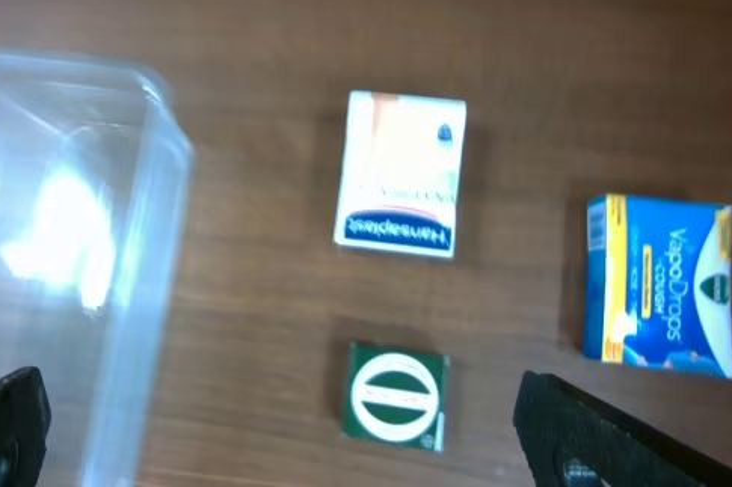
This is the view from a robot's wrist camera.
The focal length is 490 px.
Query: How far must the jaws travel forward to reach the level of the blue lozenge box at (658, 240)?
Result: 21.9 cm.
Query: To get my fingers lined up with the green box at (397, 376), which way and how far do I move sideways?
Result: Right: 6.8 cm.
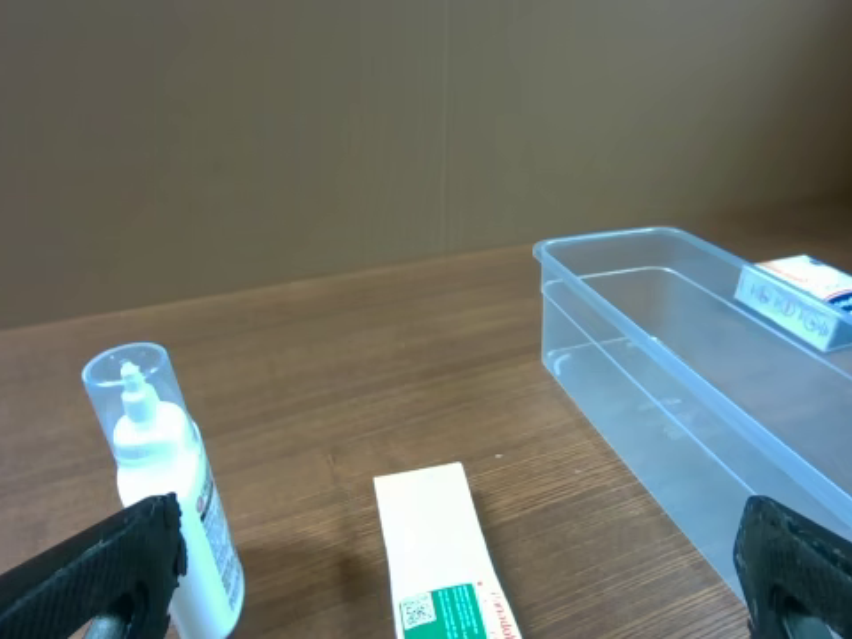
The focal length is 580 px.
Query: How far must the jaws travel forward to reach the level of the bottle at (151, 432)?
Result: 10.3 cm.
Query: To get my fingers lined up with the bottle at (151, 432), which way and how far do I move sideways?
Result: Left: 11.6 cm.
